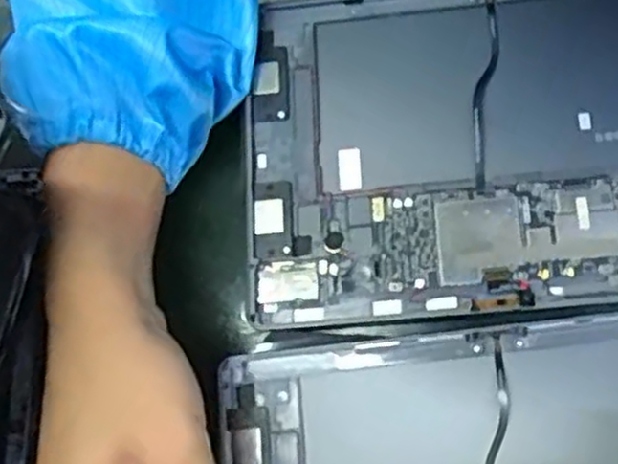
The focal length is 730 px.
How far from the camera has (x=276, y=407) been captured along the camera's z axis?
345 mm

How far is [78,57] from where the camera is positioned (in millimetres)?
324

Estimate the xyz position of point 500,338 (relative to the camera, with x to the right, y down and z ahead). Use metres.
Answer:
(0.087, 0.048, 0.326)

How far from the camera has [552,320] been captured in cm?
31.9

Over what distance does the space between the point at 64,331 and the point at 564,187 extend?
22.6 cm

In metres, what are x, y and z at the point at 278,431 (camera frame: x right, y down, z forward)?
(-0.013, 0.090, 0.343)

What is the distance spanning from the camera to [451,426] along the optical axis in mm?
326

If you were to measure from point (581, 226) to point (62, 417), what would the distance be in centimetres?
23.3

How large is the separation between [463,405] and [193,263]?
154 millimetres

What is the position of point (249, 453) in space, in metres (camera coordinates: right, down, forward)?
(-0.026, 0.100, 0.344)

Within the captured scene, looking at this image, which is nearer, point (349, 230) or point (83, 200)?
point (83, 200)

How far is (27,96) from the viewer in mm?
334

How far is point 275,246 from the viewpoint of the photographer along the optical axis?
0.357 meters

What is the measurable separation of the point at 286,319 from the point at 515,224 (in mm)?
116

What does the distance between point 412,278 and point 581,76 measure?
0.130 metres

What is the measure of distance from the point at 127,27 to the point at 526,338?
0.222 metres

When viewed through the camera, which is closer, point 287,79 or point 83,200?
point 83,200

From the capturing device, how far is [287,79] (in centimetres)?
37.0

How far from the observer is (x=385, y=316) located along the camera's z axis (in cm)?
34.1

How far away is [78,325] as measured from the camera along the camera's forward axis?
310 mm
